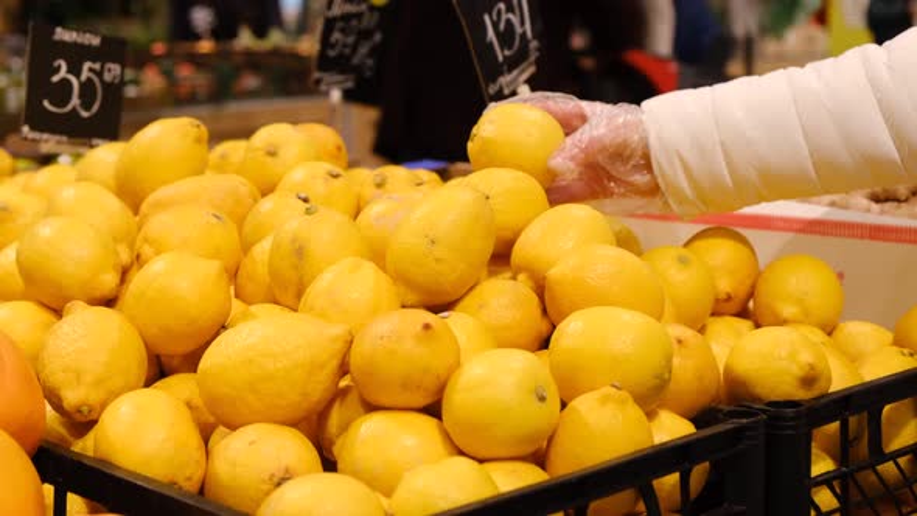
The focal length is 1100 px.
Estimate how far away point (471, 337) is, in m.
1.096
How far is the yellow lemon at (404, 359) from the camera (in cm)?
100.0
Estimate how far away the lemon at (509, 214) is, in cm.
131.2
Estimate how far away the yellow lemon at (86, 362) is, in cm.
110.6
